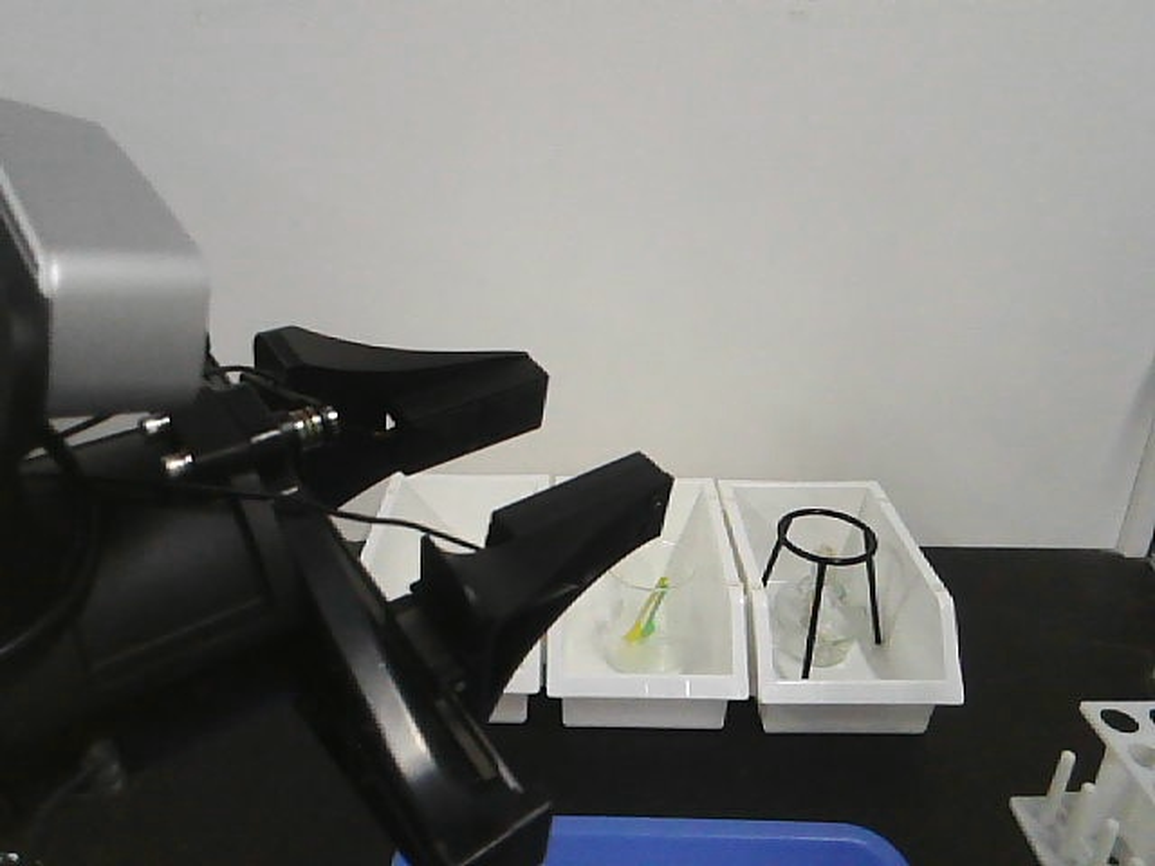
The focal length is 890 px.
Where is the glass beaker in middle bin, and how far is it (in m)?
(648, 644), 0.805 m
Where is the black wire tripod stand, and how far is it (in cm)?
(780, 529), 85.8 cm
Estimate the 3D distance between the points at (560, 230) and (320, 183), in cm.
22.3
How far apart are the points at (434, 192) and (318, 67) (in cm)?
14.2
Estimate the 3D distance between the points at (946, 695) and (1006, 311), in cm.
38.8
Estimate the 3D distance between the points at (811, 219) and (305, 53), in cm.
47.2
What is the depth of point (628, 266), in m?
0.838
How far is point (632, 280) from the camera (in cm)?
84.2
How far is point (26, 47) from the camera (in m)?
0.765
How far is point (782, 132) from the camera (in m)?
0.787
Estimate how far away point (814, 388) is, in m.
0.881
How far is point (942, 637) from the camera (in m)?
0.688
